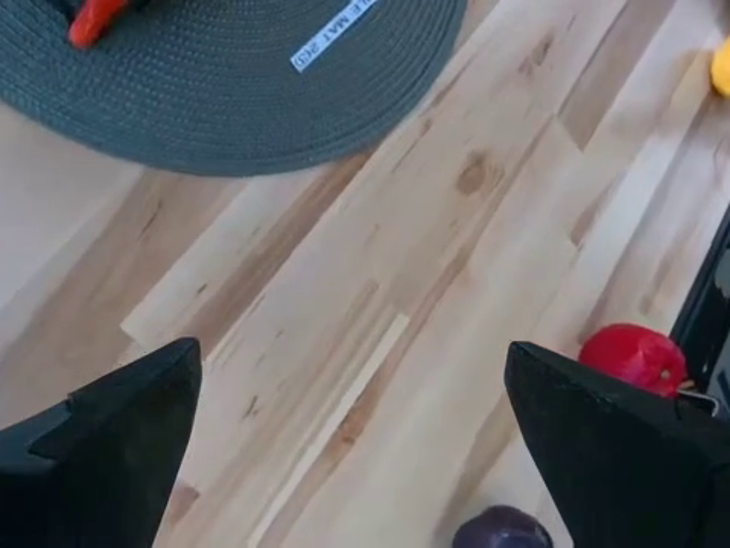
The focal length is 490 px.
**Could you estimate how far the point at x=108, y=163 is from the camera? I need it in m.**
About 0.229 metres.

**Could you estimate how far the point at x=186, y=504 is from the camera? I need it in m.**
About 0.242 metres.

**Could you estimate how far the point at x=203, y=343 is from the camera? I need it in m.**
About 0.250 metres.

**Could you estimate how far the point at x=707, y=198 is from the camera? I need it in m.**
About 0.501 metres.

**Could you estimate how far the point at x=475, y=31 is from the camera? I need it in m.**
About 0.356 metres.

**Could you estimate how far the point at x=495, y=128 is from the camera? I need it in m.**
About 0.361 metres.

